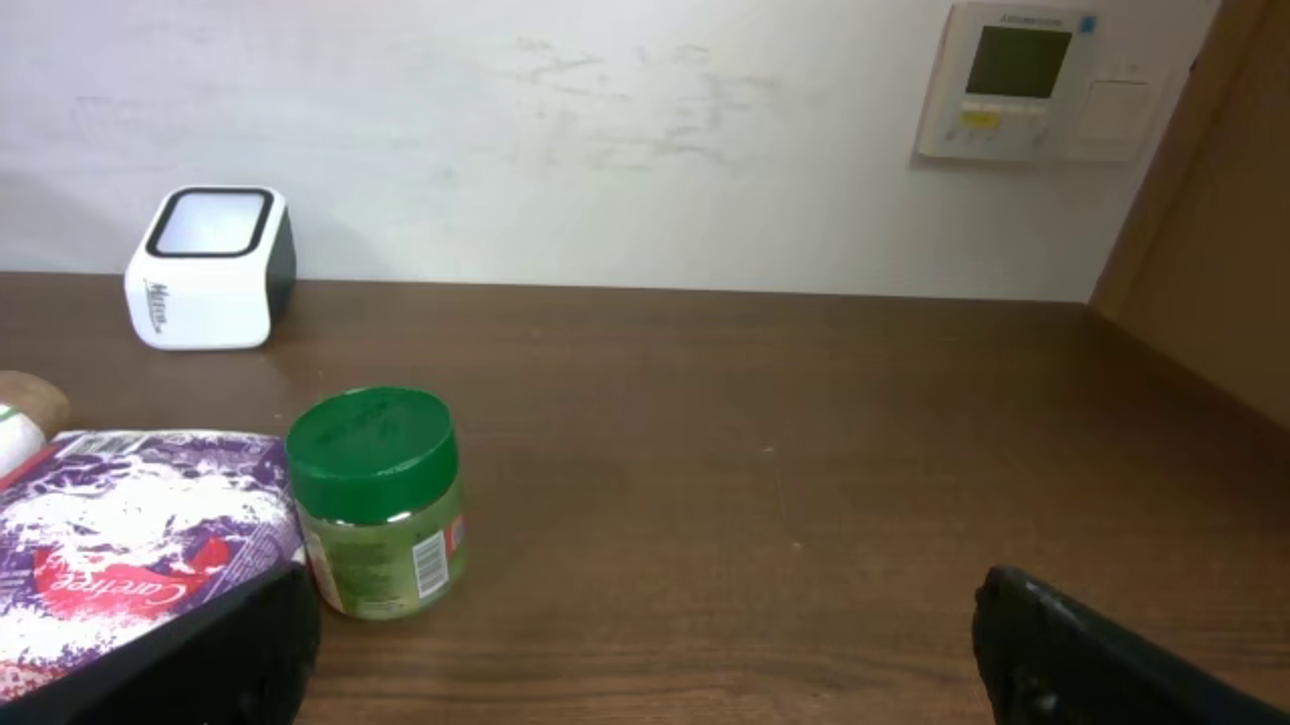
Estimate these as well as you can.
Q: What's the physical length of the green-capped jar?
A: Approximately 99 mm.
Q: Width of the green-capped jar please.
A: The green-capped jar: about 62 mm.
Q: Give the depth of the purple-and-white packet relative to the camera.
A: Looks like 249 mm.
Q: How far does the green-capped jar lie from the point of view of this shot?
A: Around 264 mm.
